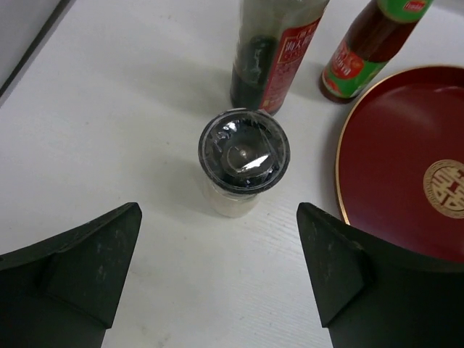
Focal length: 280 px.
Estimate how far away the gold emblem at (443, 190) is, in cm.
34.1
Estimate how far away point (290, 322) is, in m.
0.288
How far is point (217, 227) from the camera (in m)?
0.308
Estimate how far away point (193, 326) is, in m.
0.282
